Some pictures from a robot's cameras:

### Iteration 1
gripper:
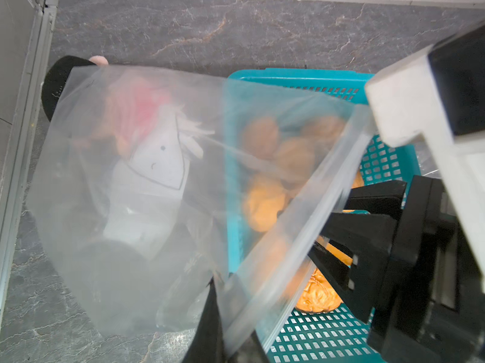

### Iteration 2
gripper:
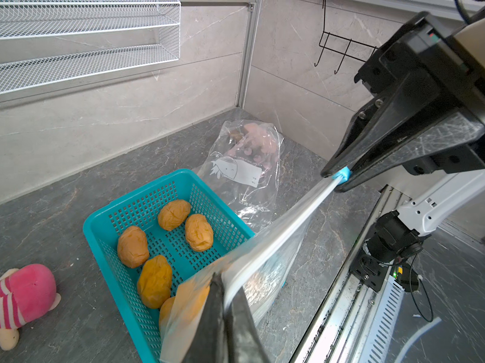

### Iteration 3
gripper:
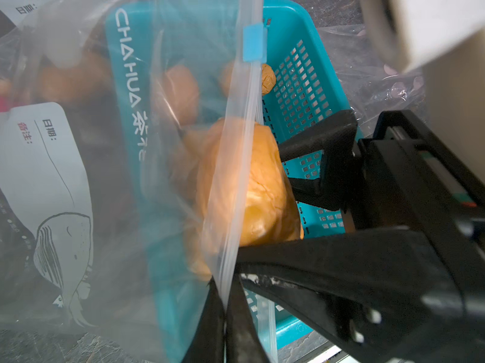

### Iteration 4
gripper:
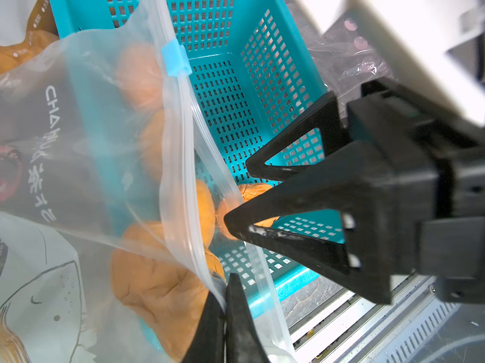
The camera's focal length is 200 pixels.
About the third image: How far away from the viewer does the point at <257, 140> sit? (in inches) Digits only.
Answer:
4.0
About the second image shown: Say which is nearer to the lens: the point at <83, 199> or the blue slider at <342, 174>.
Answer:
blue slider at <342, 174>
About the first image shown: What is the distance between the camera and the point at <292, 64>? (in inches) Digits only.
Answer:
16.8
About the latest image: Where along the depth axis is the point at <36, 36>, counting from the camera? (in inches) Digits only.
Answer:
7.3
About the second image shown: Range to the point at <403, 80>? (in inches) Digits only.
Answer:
5.1
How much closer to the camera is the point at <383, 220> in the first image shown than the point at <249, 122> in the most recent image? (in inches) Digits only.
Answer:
8.4
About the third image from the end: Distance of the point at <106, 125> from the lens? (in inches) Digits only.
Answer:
24.1
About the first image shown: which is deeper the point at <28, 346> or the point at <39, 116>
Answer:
point at <39, 116>
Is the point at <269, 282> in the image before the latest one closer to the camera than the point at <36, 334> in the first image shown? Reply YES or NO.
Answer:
YES
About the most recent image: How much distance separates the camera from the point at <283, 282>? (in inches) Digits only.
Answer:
7.3
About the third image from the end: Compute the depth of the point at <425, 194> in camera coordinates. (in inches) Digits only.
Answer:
17.4
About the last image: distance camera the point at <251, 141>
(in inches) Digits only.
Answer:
12.9
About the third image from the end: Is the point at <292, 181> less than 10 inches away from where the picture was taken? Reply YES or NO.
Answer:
NO
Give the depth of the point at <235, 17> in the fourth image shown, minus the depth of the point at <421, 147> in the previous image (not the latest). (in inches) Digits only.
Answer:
8.2
